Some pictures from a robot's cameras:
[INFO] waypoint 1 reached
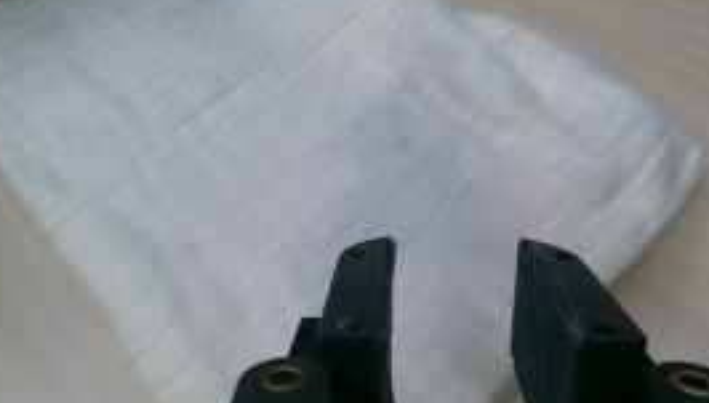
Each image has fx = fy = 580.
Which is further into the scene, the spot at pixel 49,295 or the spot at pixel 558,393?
The spot at pixel 49,295 sits farther back.

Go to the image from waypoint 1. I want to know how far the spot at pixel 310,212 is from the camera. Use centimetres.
19.2 centimeters from the camera.

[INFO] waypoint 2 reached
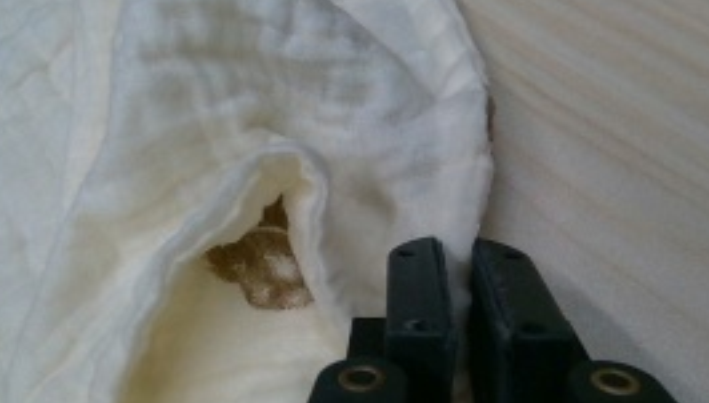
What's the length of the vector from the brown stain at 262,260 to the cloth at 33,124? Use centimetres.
Roughly 10.1 centimeters.

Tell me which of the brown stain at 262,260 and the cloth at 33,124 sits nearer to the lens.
Closer: the brown stain

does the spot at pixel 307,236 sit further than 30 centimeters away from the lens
Nope

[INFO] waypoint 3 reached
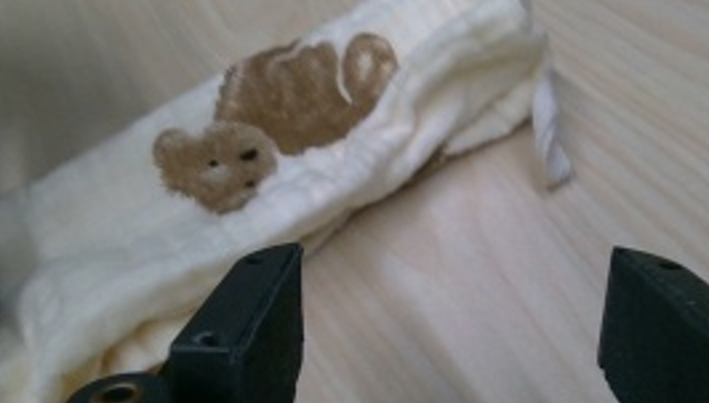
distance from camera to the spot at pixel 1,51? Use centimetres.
Estimated at 24.0 centimeters.

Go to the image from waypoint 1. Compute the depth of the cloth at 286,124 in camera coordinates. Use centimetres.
It's roughly 21.7 centimeters from the lens.

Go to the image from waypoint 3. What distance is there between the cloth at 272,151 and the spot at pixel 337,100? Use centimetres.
2.3 centimeters or so.

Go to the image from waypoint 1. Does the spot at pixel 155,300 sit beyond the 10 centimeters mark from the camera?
Yep

